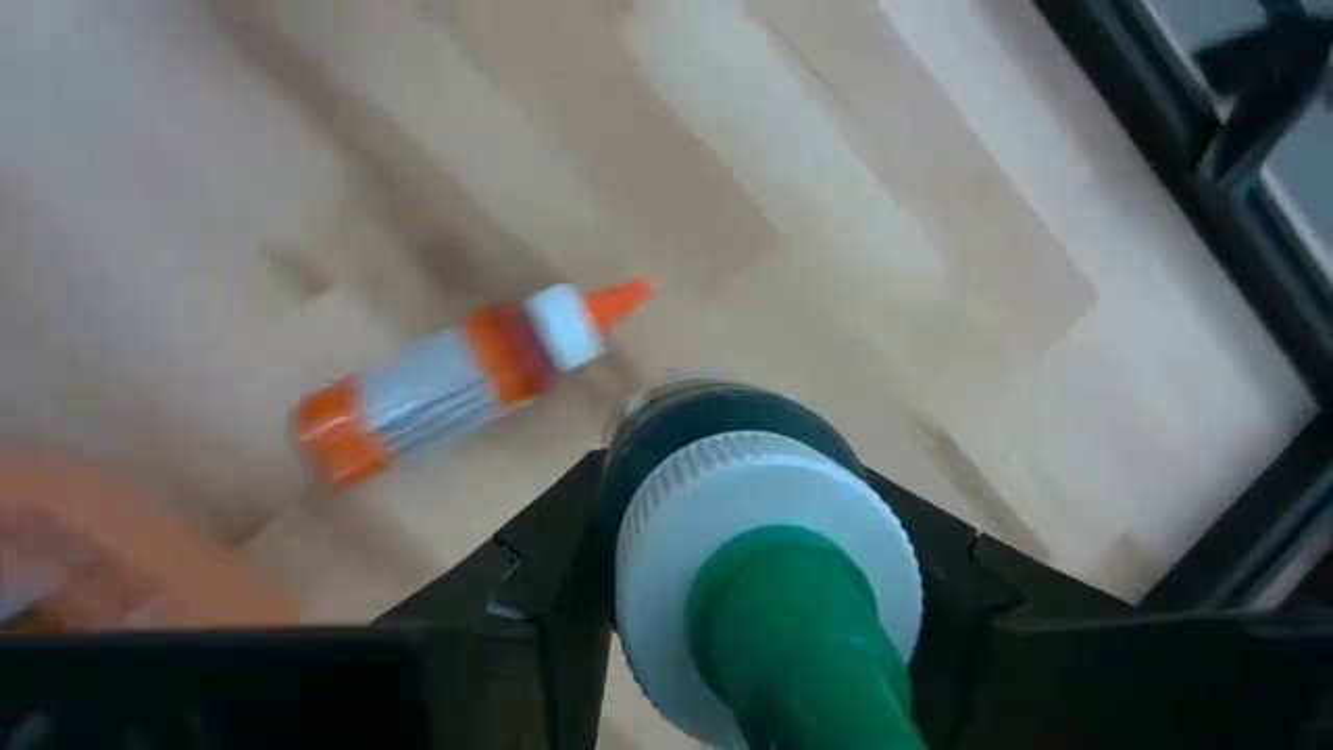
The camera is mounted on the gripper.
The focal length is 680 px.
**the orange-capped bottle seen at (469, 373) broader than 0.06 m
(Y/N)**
N

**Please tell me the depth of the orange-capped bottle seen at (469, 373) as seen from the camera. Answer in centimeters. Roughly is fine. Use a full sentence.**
From the viewpoint of this photo, the orange-capped bottle seen at (469, 373) is 21 cm away.

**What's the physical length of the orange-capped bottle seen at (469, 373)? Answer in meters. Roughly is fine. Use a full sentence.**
Along its longest axis, the orange-capped bottle seen at (469, 373) measures 0.12 m.

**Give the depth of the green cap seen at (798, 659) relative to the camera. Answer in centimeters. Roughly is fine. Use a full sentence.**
The green cap seen at (798, 659) appears at a camera distance of 5 cm.

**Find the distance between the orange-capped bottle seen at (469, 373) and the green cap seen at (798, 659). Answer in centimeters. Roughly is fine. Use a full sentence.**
The segment joining the orange-capped bottle seen at (469, 373) and the green cap seen at (798, 659) has a length of 17 cm.

